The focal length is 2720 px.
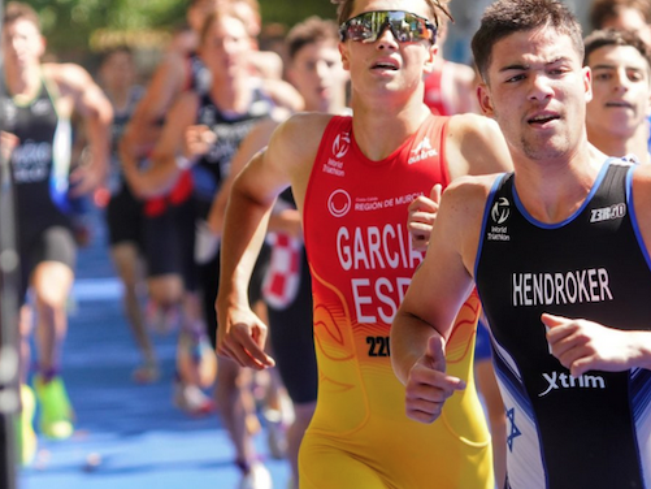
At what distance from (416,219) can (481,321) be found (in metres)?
4.31

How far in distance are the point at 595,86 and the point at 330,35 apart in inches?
176

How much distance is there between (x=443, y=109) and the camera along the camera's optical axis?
14.1 meters

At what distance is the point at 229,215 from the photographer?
28.6ft

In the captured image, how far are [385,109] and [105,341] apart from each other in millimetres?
17895

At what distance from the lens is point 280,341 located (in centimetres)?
1211

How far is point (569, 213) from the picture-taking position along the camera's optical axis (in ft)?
20.5

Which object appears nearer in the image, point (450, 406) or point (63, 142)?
point (450, 406)

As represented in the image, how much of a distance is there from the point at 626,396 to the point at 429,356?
18.3 inches

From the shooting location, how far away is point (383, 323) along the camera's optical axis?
796 cm

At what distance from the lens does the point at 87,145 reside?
64.6 feet

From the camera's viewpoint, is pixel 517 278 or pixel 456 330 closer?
pixel 517 278

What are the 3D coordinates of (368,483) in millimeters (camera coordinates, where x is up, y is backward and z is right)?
(-670, -7651, 120)

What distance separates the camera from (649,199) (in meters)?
6.06

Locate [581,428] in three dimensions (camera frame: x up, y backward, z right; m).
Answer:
(-0.42, -6.26, 0.59)

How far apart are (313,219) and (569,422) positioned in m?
2.03

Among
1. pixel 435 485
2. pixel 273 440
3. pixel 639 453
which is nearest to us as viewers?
pixel 639 453

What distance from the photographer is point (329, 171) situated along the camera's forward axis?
8133 millimetres

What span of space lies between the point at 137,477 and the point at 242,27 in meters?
2.67

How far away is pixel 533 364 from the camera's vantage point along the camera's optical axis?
20.8 feet

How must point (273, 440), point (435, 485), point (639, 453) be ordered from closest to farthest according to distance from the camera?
point (639, 453) < point (435, 485) < point (273, 440)

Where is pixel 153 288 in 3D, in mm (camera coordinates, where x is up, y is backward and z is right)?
(-316, -19777, -1244)

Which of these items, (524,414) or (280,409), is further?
(280,409)
